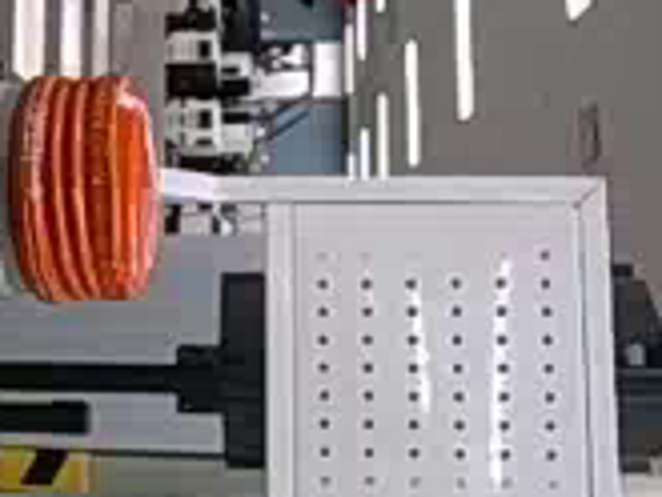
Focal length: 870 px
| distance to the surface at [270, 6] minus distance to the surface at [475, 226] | 8.06 m |
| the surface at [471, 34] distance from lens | 6.16 m |
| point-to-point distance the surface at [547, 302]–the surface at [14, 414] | 1.31 m |
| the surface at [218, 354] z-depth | 1.41 m |
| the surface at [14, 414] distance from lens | 1.59 m |
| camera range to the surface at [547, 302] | 0.53 m |
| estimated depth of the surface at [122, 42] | 6.53 m |
